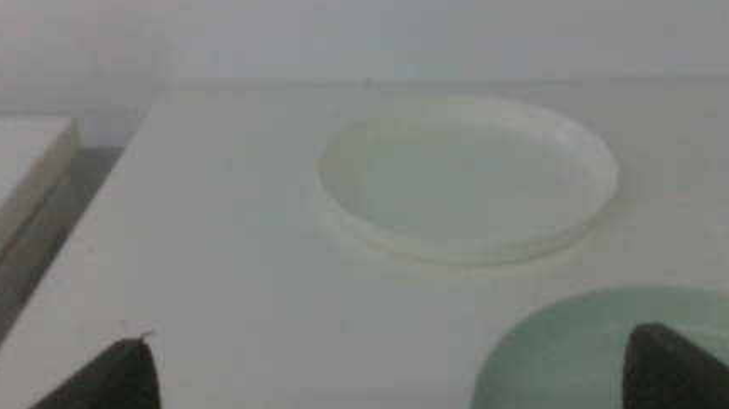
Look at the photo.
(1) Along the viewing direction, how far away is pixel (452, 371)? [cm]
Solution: It's about 35.1 centimetres away.
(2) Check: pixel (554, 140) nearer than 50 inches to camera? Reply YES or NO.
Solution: YES
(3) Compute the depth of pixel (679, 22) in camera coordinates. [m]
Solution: Pixel (679, 22) sits about 0.602 metres away.
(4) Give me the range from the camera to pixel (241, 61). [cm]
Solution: About 63.1 centimetres.
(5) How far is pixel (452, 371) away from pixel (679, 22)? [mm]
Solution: About 393 millimetres, straight-line.
